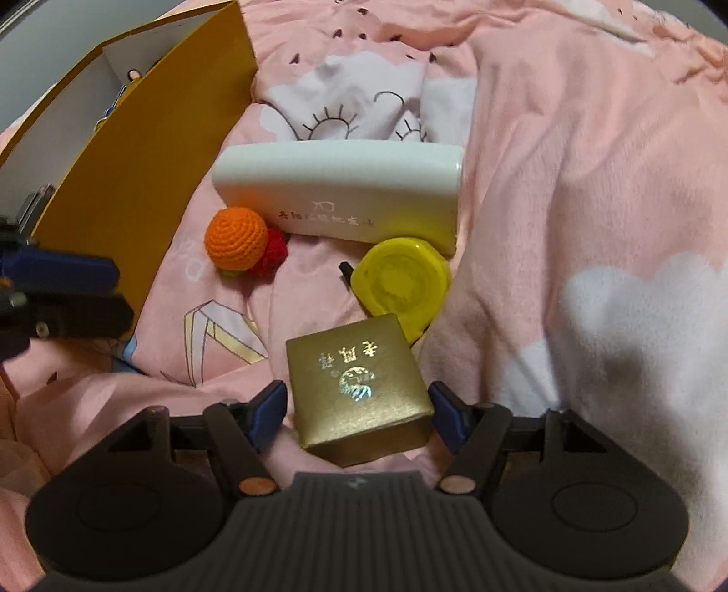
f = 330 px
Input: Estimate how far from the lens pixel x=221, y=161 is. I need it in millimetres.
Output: 195 mm
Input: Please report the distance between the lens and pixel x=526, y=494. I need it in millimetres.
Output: 50 mm
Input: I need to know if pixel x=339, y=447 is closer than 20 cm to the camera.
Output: yes
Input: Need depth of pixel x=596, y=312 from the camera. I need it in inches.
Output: 3 in
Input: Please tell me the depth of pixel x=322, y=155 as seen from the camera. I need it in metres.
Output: 0.18 m
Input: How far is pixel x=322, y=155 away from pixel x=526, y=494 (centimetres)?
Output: 18 cm
